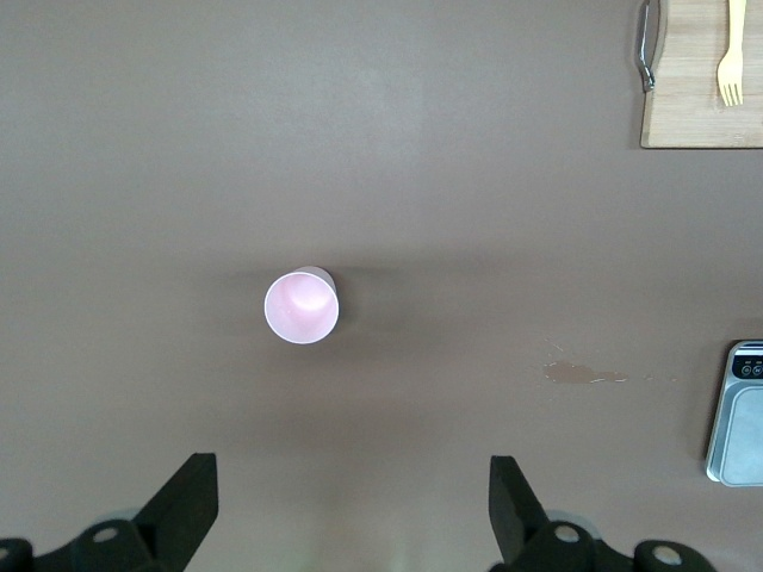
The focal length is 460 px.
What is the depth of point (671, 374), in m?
0.601
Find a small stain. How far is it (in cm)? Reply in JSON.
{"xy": [563, 372], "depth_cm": 59.4}
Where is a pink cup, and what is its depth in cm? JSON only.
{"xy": [301, 300], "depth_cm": 55.1}
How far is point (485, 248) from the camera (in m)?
0.549
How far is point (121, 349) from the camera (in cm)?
56.5
